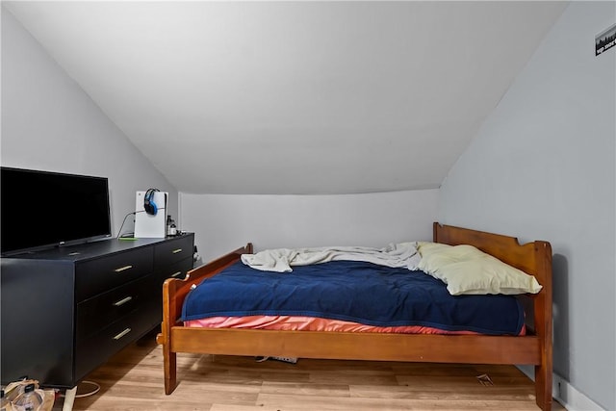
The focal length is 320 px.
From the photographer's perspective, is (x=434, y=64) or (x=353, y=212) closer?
(x=434, y=64)

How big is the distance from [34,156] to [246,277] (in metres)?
1.46

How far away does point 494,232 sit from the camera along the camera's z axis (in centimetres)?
234

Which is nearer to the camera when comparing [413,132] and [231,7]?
[231,7]

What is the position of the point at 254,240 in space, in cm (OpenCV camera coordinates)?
(-58, 38, 352)

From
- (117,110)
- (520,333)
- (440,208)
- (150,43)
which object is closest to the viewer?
(520,333)

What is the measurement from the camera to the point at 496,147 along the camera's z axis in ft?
7.72

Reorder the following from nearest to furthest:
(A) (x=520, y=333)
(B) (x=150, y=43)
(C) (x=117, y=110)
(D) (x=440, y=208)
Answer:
(A) (x=520, y=333) < (B) (x=150, y=43) < (C) (x=117, y=110) < (D) (x=440, y=208)

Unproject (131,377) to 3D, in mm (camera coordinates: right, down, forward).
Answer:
(-1059, 1033, 1947)

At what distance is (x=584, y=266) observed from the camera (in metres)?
1.58

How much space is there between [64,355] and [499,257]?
8.13 feet

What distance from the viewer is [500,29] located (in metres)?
1.92

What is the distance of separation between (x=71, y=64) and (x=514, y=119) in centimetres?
297

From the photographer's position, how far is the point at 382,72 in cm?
218

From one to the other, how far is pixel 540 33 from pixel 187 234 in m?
2.86

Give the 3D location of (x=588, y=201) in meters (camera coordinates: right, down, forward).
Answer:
(1.35, -0.02, 1.56)

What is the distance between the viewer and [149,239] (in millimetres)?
2482

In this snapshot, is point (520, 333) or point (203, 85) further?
point (203, 85)

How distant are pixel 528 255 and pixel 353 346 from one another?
107 cm

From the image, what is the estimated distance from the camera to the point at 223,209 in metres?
3.56

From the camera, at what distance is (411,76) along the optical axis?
7.22ft

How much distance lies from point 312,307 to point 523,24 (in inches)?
79.5

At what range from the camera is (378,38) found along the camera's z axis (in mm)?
1980
